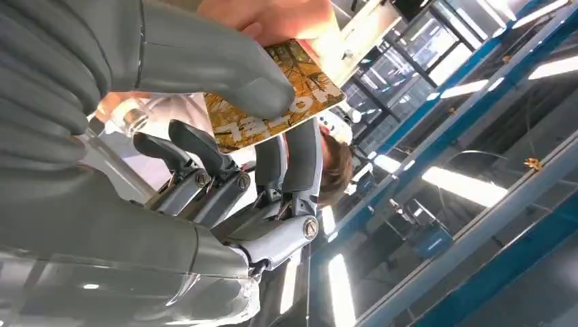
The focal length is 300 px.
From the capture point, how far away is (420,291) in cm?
213.1

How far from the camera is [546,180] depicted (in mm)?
1896

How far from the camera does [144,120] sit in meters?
0.546

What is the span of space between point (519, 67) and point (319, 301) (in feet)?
11.786

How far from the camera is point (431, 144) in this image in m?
3.657

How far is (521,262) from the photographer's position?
1801mm

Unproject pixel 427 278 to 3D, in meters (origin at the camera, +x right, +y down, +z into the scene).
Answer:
(1.002, 0.820, 2.122)

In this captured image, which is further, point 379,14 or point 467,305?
point 379,14

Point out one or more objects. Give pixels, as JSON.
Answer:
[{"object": "card", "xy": [307, 73]}]

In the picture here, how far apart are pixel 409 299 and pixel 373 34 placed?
7.583 ft

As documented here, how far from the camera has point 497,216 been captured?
199.1 centimetres

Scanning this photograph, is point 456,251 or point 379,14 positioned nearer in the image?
point 456,251

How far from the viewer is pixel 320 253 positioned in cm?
396.3

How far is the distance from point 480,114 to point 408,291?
2564 mm

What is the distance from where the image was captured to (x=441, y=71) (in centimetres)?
528.7

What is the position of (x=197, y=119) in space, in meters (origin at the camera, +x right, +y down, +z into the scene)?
(-0.205, -0.103, 0.655)

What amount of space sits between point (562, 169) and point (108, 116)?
2468mm
